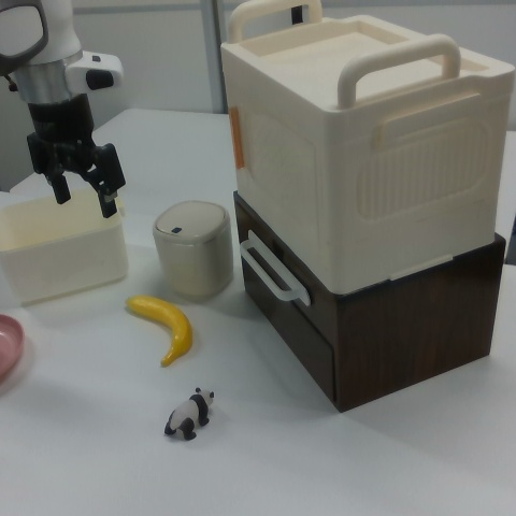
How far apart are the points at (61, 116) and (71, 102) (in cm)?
2.4
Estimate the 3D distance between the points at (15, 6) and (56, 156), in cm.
22.2
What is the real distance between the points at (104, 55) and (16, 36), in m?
0.153
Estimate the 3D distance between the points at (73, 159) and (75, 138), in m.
0.033
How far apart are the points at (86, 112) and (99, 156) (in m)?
0.059
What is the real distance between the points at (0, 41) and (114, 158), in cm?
21.0
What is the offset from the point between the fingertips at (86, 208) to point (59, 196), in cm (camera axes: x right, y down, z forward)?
-4.0, -1.8, 1.2
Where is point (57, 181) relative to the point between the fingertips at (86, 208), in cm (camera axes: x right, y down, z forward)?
-4.1, -3.8, 0.2
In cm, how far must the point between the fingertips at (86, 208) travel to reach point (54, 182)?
5.8
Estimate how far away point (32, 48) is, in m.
0.710
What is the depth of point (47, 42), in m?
0.746
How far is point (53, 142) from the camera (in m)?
0.820
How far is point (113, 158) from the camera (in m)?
0.833
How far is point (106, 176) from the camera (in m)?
0.830
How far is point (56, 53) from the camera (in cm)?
75.8
